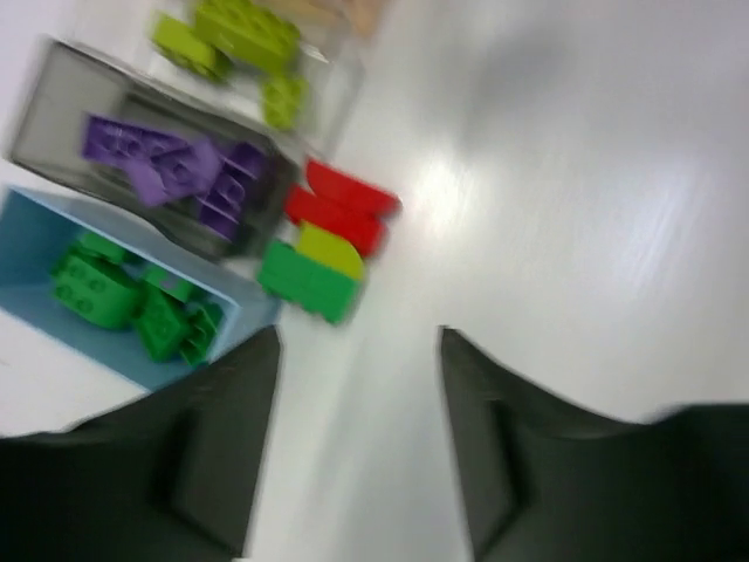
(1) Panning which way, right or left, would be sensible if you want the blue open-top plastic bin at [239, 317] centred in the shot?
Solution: Left
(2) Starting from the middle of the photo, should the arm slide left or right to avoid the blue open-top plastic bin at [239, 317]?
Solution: Right
